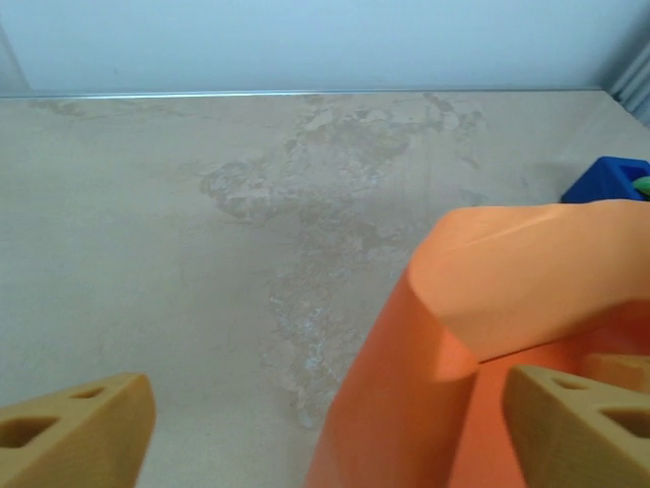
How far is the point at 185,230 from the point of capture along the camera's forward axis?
343 mm

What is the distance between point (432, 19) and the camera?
0.541 meters

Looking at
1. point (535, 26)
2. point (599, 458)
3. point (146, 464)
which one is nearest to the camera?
point (599, 458)

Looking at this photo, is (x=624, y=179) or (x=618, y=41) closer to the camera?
(x=624, y=179)

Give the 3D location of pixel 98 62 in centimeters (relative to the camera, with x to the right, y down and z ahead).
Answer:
(-26.5, -21.2, 46.6)

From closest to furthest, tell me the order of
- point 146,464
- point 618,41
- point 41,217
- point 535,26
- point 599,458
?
point 599,458
point 146,464
point 41,217
point 535,26
point 618,41

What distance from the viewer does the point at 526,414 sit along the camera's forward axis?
84 mm

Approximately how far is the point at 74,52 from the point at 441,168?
0.443 m

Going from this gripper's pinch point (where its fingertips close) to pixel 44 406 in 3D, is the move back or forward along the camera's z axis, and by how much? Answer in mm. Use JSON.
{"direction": "back", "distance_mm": 19}

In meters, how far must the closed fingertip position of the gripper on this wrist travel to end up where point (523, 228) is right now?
0.072

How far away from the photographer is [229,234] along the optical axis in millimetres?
348

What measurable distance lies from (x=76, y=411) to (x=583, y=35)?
826 mm

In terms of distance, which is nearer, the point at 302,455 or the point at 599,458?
the point at 599,458

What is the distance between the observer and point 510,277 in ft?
0.392

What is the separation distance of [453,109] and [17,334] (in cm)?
52.9

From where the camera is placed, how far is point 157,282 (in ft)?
1.015

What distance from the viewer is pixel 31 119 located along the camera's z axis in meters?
0.393

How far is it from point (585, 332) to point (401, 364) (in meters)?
0.122

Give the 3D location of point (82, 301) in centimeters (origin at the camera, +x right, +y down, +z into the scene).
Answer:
(-17.6, 4.4, 29.0)

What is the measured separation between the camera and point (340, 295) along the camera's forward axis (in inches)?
12.98

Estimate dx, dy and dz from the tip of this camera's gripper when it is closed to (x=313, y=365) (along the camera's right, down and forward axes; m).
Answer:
(-0.006, 0.057, 0.196)

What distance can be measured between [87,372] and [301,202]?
222 millimetres

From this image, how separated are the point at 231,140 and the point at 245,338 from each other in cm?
22.3

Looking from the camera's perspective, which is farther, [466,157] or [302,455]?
[466,157]

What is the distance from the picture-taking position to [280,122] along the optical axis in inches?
17.88

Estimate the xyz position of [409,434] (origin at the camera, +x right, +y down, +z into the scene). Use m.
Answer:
(0.019, 0.040, 0.082)

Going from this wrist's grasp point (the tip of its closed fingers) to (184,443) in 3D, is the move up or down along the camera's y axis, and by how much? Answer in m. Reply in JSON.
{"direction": "down", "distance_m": 0.092}
